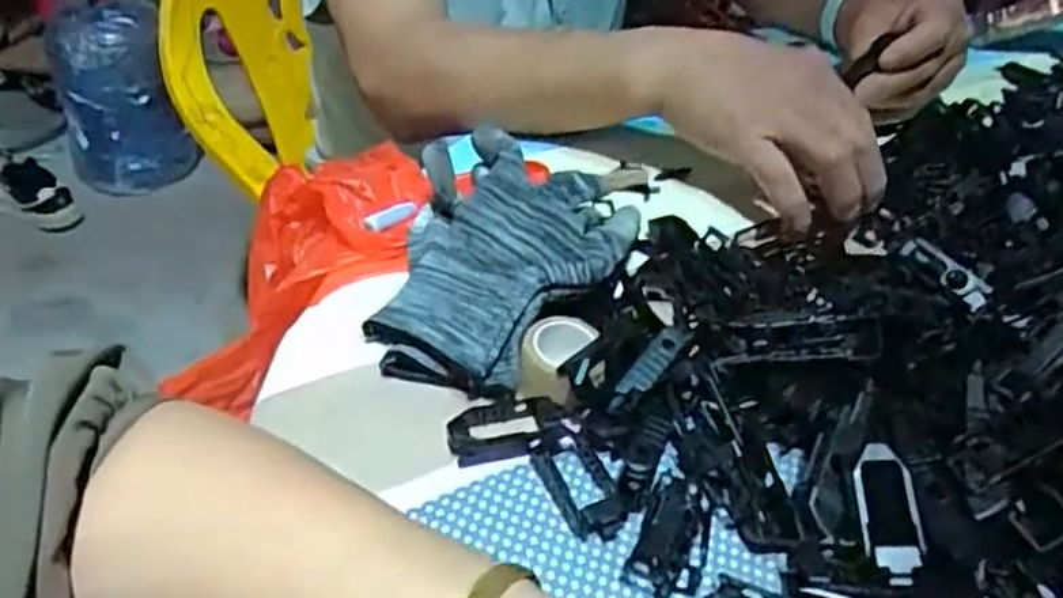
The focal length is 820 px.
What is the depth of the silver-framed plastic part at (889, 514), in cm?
29.5
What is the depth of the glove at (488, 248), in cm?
40.0
